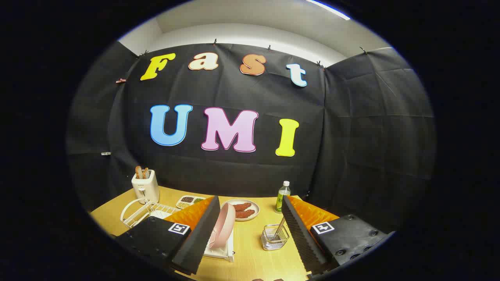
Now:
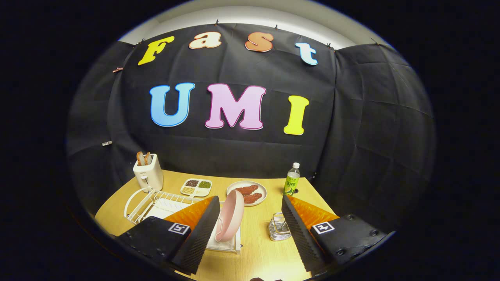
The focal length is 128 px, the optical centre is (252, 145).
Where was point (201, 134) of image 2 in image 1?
[197, 155]
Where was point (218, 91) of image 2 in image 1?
[214, 115]
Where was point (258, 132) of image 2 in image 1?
[250, 154]
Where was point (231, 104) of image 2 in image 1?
[225, 128]
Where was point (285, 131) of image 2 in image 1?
[276, 153]
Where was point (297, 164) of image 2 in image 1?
[287, 182]
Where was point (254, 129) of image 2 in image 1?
[247, 152]
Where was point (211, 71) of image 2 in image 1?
[208, 94]
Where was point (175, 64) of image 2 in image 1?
[176, 85]
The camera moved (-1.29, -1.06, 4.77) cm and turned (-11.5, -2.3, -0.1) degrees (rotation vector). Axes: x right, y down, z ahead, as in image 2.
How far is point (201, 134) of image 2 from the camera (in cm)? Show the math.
Same point in image 1: (197, 155)
Lens distortion: small
Without the rotation = (197, 155) rotated by (11.5, 2.3, 0.1) degrees = (203, 129)
Disparity in y = 129 − 134 = -5 px, too small to triangulate
Depth ≈ 70.7 cm
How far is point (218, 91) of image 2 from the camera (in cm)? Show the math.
Same point in image 1: (214, 115)
Lens distortion: too large to triangulate
Depth ≈ 65.6 cm
